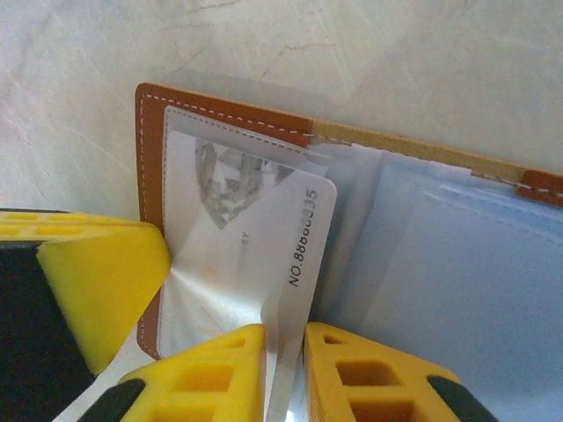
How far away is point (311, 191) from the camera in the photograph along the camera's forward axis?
0.080m

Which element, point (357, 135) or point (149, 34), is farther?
point (149, 34)

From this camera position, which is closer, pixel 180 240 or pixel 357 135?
pixel 357 135

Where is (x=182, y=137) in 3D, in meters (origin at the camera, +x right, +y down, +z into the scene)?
(-0.027, -0.021, 0.098)

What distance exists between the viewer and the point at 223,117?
91 millimetres

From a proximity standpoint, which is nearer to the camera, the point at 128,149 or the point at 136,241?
the point at 136,241

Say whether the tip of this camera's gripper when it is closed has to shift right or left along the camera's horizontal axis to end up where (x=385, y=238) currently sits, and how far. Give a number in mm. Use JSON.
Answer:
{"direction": "right", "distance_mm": 23}

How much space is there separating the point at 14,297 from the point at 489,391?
0.339 ft

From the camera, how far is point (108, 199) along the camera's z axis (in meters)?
0.133

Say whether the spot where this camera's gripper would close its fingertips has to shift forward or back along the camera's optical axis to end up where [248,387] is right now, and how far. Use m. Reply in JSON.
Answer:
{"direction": "back", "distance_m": 0.031}

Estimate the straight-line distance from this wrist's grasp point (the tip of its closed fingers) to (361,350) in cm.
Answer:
2.6

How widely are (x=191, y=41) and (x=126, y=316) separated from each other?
7.8 cm

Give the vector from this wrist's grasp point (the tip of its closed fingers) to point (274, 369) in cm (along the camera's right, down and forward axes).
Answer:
(-0.2, 1.0, 0.6)

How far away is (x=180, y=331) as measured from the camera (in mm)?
121

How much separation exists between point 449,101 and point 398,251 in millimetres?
34

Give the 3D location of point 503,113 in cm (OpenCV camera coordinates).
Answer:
(4.4, -1.9, 6.7)

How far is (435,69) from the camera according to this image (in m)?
0.071

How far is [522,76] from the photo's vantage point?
0.212 feet

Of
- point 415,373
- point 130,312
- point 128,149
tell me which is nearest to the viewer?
point 415,373

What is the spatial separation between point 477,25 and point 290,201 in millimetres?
52

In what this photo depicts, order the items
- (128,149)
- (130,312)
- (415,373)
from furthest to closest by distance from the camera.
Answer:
(128,149), (130,312), (415,373)

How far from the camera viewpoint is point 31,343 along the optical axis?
0.074 metres

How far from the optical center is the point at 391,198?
0.250ft

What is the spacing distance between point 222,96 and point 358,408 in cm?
8.2

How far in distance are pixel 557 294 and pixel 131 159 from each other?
4.84 inches

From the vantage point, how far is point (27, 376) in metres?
0.074

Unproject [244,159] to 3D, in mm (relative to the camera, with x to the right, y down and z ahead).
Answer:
(-8, -13, 89)
